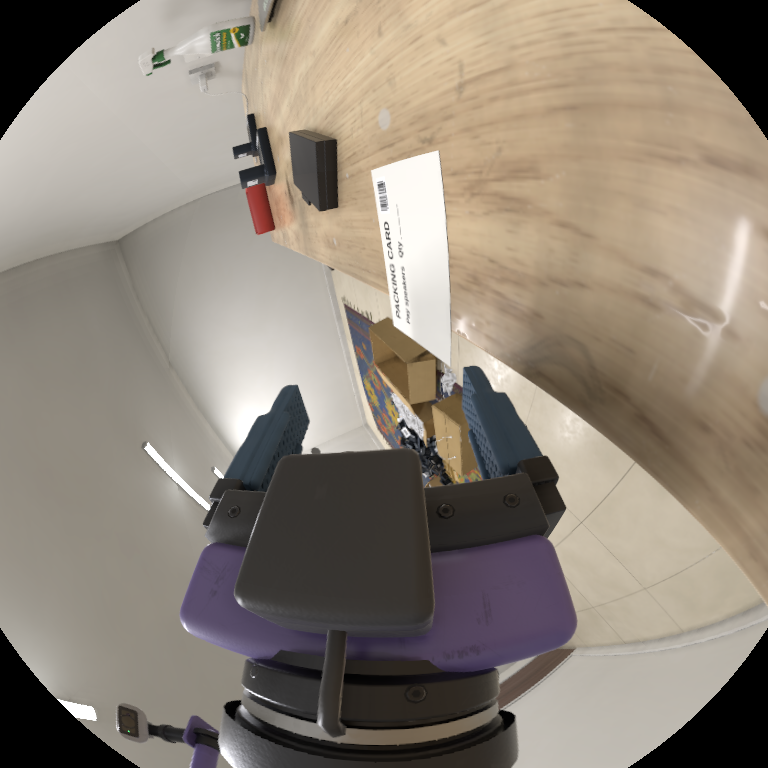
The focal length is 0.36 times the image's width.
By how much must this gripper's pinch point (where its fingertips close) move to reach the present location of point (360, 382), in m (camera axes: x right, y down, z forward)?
(-0.399, -0.033, 4.499)

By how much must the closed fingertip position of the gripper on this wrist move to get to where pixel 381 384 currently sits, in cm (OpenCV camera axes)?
(-3.1, 0.0, 338.2)

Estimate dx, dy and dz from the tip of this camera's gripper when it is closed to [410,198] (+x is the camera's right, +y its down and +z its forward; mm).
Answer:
(17, -112, -27)

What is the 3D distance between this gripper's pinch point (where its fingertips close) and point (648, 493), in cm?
127.4

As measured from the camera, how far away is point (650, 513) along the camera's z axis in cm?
66.6

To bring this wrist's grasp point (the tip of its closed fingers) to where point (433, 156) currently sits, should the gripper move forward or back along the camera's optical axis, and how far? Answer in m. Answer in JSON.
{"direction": "back", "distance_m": 0.060}

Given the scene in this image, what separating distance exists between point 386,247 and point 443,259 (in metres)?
0.066

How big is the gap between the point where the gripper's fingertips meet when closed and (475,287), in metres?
0.079

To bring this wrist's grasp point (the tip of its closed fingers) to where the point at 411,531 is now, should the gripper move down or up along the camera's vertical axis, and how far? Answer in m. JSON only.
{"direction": "down", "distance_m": 0.016}

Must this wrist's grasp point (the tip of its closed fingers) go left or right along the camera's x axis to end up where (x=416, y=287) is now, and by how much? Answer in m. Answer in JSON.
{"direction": "right", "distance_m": 0.023}

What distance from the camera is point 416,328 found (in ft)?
0.634

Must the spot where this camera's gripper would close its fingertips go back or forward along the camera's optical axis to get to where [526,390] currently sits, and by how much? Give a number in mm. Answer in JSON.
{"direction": "forward", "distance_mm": 1092}

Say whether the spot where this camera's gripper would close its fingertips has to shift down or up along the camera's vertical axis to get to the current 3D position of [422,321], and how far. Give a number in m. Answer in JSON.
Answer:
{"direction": "up", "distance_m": 0.049}

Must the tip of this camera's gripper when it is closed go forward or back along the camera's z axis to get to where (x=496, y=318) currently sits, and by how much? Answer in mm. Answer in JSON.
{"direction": "back", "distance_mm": 41}

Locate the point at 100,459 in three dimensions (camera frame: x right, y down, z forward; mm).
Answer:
(-2102, 560, 1190)

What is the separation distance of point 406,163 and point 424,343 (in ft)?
0.395

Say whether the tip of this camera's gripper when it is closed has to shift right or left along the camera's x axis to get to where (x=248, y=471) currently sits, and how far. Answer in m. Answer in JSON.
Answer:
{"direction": "left", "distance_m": 0.052}

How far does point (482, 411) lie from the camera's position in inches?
4.41

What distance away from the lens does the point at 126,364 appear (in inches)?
76.77

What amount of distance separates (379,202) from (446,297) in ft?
0.286
